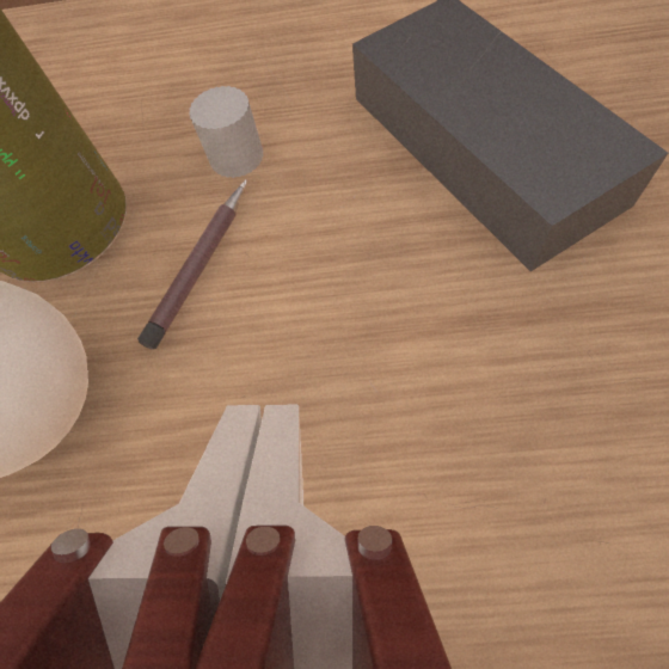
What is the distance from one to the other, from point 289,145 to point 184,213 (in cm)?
6.1

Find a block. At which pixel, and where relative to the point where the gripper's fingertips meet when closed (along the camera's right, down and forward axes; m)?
(502, 129), offset (0.081, -0.106, 0.087)

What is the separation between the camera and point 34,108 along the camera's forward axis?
0.171 m

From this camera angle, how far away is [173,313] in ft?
0.668

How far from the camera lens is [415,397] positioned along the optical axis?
18.4 cm

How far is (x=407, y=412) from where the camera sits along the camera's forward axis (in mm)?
182

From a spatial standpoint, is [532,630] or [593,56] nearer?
[532,630]

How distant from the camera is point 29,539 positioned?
0.175 m

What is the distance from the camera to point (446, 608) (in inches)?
6.06

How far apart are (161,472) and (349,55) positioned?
0.751ft

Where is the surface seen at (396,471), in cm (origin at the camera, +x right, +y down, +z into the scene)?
(2.1, 4.7, 17.3)

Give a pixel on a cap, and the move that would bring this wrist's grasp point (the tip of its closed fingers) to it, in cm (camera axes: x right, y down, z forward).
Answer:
[227,130], offset (-3.1, -11.3, 10.5)

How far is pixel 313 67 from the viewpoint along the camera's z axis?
0.880 feet

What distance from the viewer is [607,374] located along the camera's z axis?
18.1 cm

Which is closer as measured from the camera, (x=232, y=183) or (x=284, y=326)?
(x=284, y=326)

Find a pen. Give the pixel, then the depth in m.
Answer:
(190, 271), 0.209 m

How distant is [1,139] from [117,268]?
0.227ft

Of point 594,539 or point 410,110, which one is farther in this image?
point 410,110

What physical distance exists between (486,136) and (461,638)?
0.574ft

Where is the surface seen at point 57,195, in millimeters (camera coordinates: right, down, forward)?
(-104, -52, 190)
